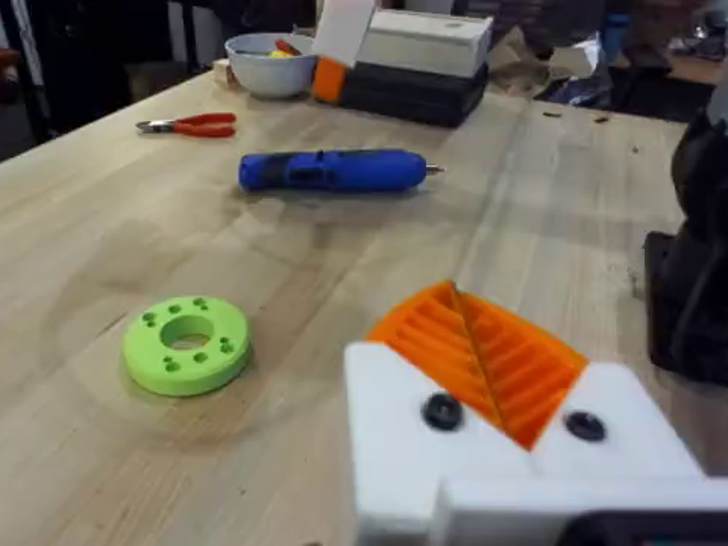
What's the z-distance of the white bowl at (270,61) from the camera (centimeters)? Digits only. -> 78.8
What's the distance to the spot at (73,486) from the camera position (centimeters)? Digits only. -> 30.2
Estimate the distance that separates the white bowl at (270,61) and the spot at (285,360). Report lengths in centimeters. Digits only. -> 54.0
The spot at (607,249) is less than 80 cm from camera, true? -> Yes.
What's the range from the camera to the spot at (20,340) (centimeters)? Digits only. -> 39.1
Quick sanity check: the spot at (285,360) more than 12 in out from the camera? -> Yes.
